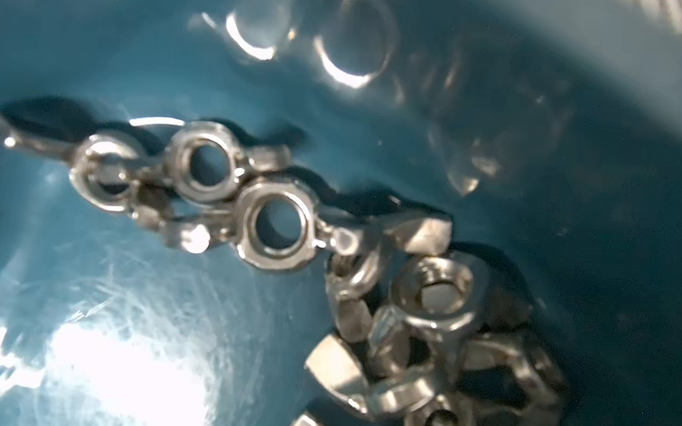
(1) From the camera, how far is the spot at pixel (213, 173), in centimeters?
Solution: About 8.4 centimeters.
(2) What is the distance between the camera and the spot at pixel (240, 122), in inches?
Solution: About 3.3 inches.
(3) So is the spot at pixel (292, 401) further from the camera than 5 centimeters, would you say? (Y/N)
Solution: Y.
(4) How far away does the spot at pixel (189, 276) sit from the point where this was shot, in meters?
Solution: About 0.088 meters.
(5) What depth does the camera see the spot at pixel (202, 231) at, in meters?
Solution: About 0.079 meters.
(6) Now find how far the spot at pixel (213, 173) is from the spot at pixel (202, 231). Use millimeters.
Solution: About 12 millimeters.
